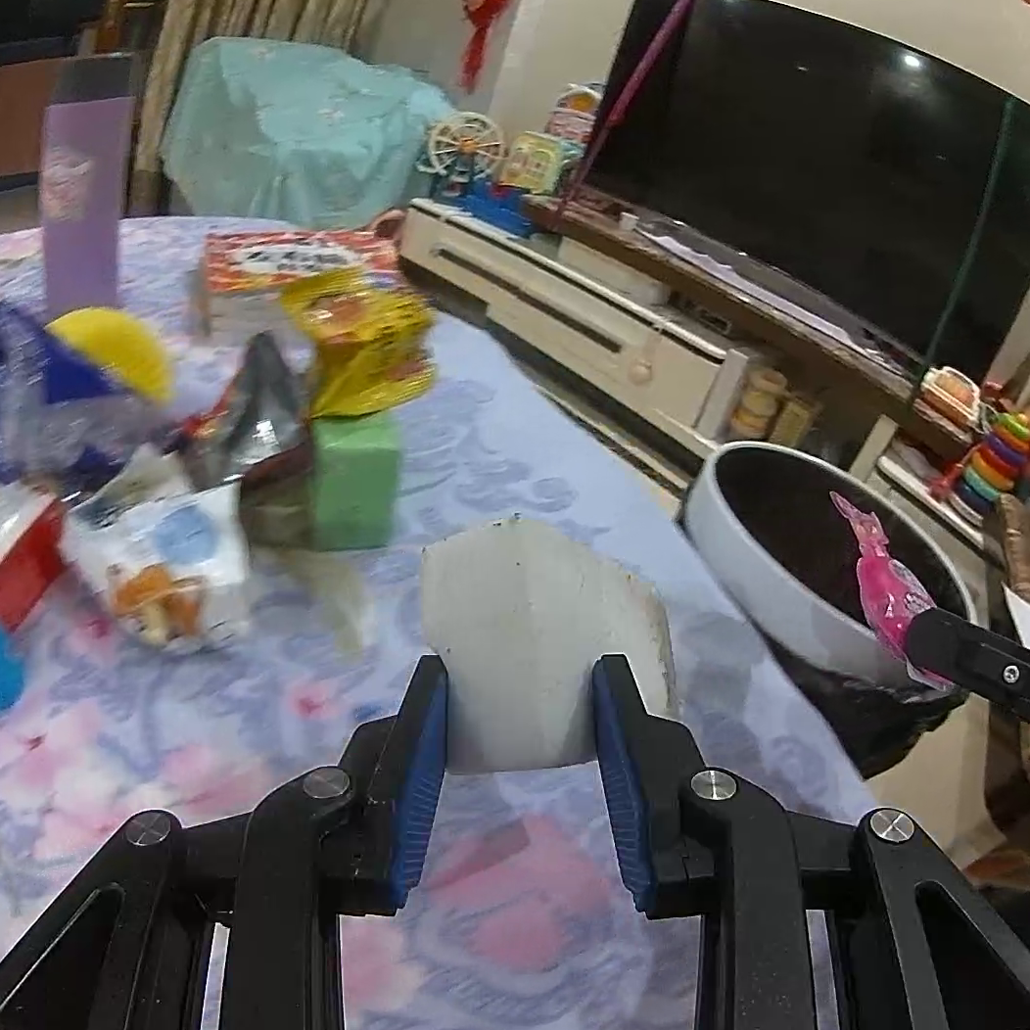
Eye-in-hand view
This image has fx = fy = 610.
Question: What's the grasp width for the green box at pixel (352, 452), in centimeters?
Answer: ~3 centimeters

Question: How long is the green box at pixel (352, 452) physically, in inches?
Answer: ~2 inches

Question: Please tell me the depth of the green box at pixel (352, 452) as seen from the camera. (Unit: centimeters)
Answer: ~22 centimeters

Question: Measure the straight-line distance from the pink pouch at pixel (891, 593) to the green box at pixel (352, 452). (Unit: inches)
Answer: ~8 inches

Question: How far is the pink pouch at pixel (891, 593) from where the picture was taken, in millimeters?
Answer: ~163 millimeters

